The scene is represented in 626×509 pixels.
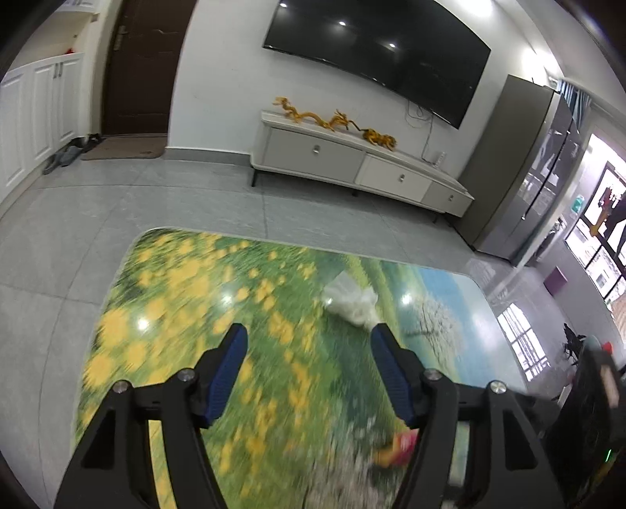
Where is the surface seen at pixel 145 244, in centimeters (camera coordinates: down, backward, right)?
(-2.4, -24.4, -20.0)

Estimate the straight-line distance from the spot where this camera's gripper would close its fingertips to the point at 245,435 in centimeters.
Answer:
10.9

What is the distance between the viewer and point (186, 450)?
4.2cm

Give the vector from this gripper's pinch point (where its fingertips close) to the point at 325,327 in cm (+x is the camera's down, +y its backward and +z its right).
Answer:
(3.0, -11.1, 1.7)

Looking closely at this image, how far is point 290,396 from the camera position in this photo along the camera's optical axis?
18.1 cm

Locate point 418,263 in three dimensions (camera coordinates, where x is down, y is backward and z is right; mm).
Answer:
(-4, -1283, 626)

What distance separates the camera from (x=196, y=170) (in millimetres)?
1332

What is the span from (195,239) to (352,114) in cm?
153.9

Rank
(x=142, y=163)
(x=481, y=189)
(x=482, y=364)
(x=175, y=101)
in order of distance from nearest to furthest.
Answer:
(x=482, y=364) < (x=175, y=101) < (x=142, y=163) < (x=481, y=189)

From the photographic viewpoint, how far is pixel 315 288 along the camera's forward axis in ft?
0.91

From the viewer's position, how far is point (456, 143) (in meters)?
1.61

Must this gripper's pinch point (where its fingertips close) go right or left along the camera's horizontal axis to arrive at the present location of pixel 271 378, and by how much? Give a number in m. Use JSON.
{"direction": "left", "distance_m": 0.032}

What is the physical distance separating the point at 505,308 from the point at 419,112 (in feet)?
5.20

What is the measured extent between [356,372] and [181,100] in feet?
5.56

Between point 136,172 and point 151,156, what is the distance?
0.25m

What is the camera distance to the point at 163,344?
17.6cm

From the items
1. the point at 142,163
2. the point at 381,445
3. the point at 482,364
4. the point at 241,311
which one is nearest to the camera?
the point at 381,445

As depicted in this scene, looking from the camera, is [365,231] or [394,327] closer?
[394,327]

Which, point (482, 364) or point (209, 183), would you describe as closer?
point (482, 364)

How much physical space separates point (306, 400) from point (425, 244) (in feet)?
5.12

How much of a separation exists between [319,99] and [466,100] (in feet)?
3.94

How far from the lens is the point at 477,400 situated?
0.06 m

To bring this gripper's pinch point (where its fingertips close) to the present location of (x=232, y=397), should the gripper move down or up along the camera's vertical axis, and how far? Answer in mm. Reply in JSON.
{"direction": "down", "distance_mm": 73}

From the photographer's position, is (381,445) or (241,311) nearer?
(381,445)

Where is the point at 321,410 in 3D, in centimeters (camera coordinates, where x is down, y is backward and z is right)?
(12.4, -17.8, 1.1)

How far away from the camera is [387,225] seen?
4.887 feet

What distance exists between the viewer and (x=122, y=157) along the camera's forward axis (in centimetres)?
123.2
